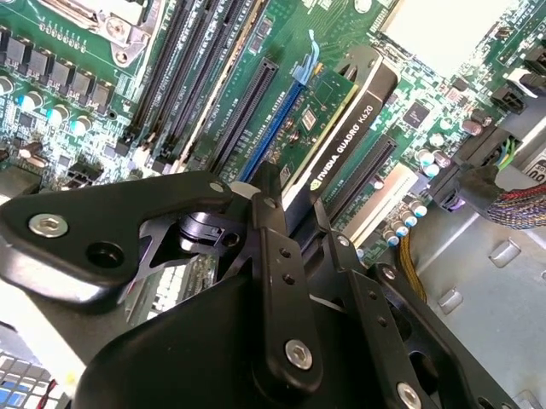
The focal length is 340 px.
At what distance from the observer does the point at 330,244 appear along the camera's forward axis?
12.6 centimetres

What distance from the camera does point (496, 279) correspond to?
17.0cm

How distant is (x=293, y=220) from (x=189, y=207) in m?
0.058

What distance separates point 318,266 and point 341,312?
32mm

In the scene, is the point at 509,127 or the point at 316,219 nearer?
the point at 316,219

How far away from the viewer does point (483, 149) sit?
0.185 m

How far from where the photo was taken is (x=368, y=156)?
20.1 cm

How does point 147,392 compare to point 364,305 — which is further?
point 364,305

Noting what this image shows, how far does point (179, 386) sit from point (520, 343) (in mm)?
160

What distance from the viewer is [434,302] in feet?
0.645

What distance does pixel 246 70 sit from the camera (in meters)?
0.178

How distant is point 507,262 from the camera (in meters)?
0.169

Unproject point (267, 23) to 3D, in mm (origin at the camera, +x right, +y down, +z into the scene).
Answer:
(-2, -90, 167)

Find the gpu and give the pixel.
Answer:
[345,128]

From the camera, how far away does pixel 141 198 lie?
86mm

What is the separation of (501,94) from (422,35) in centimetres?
5.8

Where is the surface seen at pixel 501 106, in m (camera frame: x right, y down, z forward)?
(0.130, -0.055, 0.189)

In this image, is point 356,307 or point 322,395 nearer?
point 322,395
